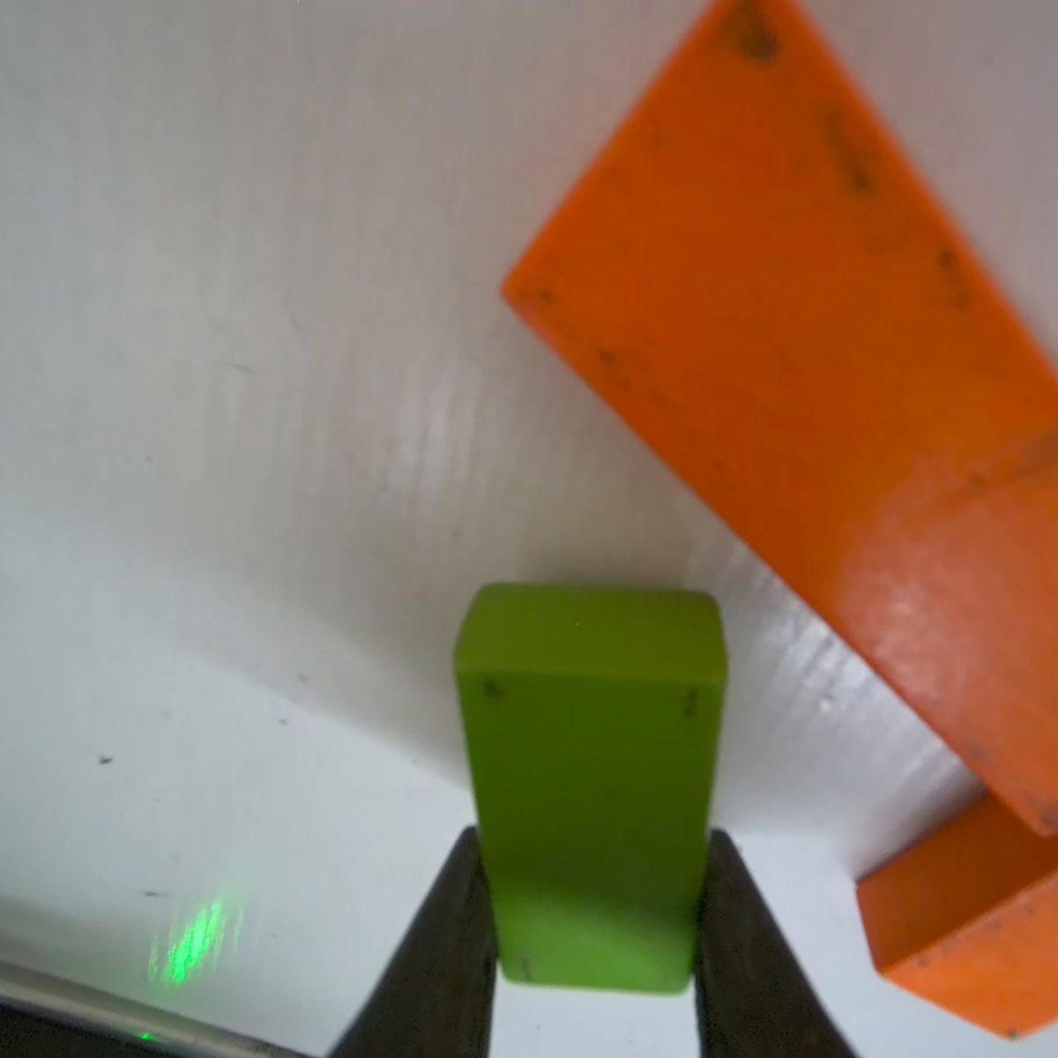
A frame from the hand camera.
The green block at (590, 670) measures 2.9 cm across.
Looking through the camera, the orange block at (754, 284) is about 5.0 cm away.
